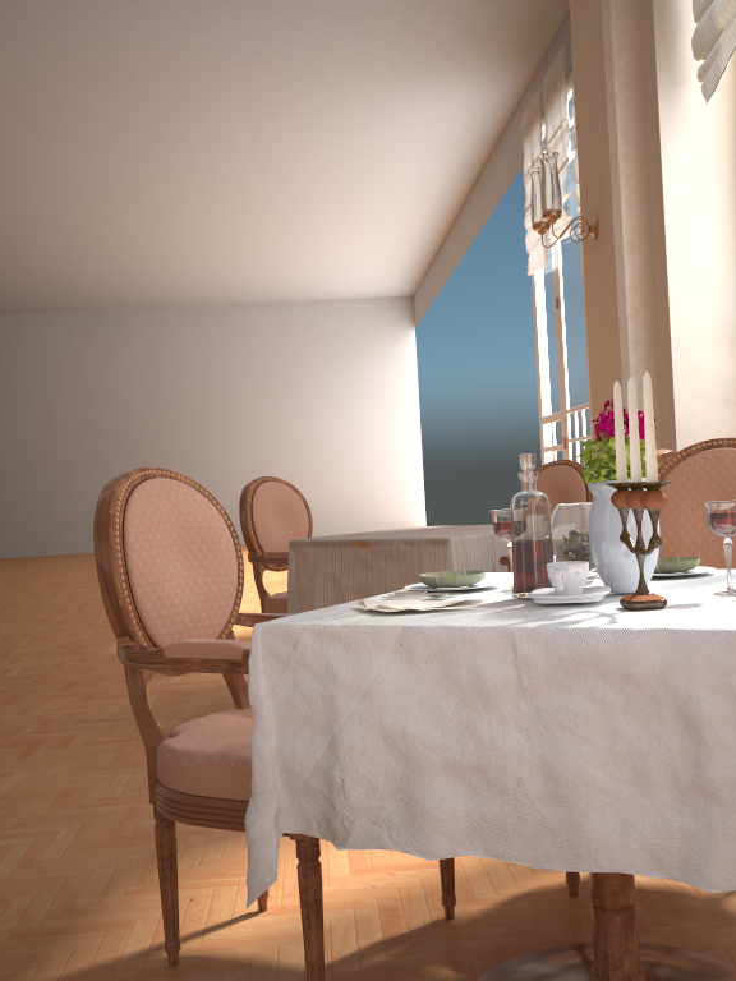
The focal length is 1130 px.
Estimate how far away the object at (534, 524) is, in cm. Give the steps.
Edges: (524, 453), (527, 596)
True span ≈ 22.3 cm
Apparent span = √((527 − 524)² + (596 − 453)²) = 143 px
Depth = focal length × true span / apparent span = 1130 × 22.3 / 143 = 176.2 cm
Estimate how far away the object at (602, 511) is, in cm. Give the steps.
Edges: (608, 400), (628, 593)
True span ≈ 30.0 cm
Apparent span = √((628 − 608)² + (593 − 400)²) = 194 px
Depth = focal length × true span / apparent span = 1130 × 30.0 / 194 = 174.7 cm
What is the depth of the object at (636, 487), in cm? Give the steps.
Edges: (643, 376), (643, 610)
True span ≈ 32.3 cm
Apparent span = 610 − 376 = 234 px
Depth = focal length × true span / apparent span = 1130 × 32.3 / 234 = 156.0 cm
